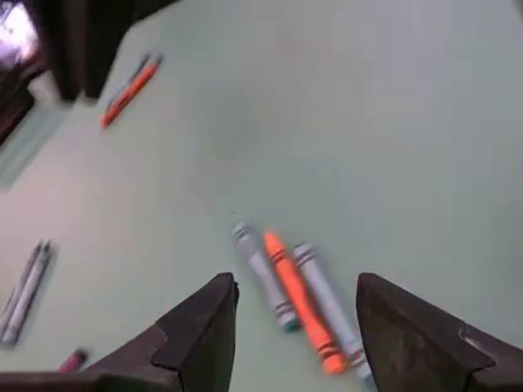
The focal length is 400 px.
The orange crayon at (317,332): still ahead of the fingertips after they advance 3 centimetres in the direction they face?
yes
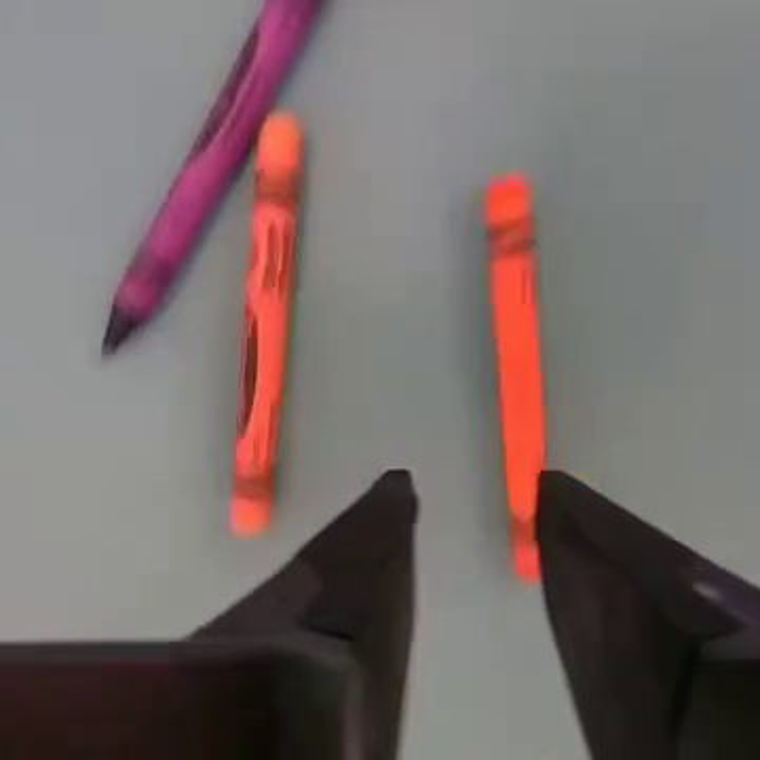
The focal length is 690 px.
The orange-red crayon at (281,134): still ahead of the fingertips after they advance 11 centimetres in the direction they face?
no
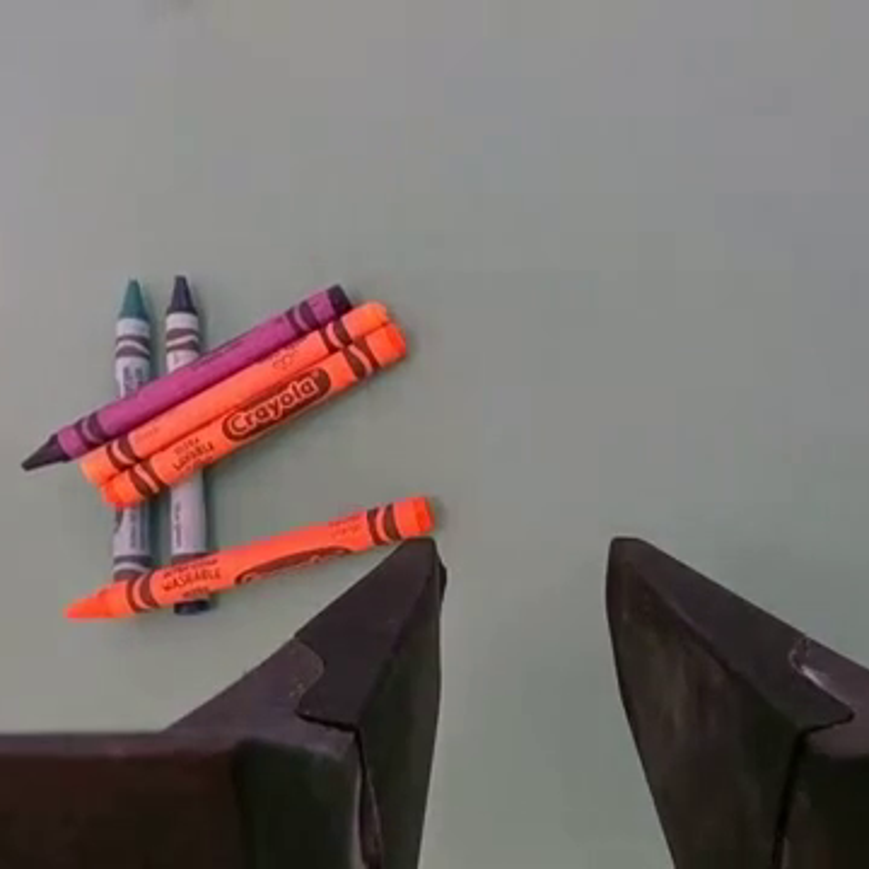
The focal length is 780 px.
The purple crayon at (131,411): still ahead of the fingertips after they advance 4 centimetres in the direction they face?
yes
